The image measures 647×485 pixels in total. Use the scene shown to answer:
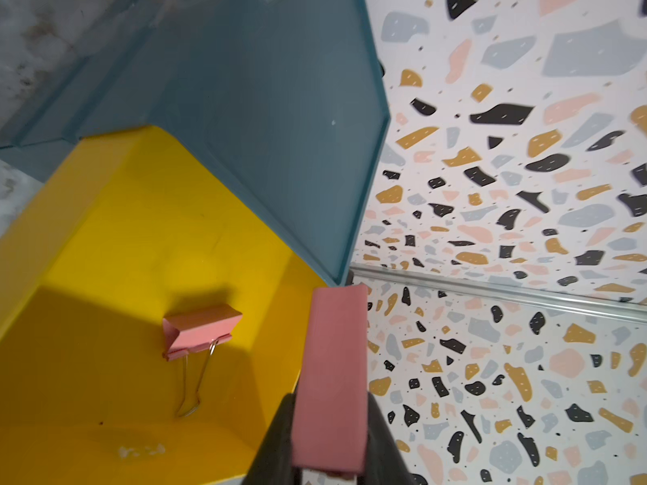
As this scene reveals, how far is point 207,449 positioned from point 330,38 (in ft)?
0.907

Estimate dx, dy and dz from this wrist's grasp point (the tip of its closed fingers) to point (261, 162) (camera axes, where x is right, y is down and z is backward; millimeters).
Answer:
(-34, -93, -51)

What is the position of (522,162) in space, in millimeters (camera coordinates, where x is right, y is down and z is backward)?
(260, -97, -354)

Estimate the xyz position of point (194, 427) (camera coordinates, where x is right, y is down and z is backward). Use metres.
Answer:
(-0.097, 0.130, -0.202)

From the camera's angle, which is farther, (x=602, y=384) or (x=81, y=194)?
(x=602, y=384)

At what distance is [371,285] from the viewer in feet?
2.620

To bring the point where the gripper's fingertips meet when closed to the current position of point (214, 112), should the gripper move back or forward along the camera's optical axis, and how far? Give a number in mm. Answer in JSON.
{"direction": "forward", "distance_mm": 24}

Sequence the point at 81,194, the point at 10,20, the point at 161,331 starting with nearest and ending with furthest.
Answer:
the point at 81,194, the point at 161,331, the point at 10,20

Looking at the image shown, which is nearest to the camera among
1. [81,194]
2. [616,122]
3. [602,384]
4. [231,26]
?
[81,194]

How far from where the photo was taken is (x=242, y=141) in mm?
132

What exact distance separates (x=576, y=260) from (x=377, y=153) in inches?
19.17

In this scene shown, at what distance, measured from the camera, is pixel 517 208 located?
16.92 inches

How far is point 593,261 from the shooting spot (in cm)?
49.0

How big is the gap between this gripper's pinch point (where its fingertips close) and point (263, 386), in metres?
0.156

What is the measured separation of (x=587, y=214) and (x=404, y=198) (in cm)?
26.4

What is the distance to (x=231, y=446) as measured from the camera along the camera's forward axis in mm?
197

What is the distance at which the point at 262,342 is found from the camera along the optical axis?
0.248 metres

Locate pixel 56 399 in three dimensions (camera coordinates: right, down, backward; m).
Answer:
(-0.135, 0.074, -0.137)

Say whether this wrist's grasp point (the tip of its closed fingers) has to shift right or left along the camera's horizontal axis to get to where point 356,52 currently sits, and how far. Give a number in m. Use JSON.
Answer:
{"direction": "right", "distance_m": 0.026}

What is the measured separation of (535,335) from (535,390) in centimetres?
11.1

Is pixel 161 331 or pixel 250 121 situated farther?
pixel 161 331

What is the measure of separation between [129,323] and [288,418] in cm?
13.5

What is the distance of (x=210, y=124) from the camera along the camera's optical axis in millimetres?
116

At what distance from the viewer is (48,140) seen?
140 mm

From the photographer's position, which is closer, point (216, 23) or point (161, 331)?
point (216, 23)

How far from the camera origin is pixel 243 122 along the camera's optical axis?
13.2 cm

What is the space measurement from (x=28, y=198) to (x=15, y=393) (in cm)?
17.6
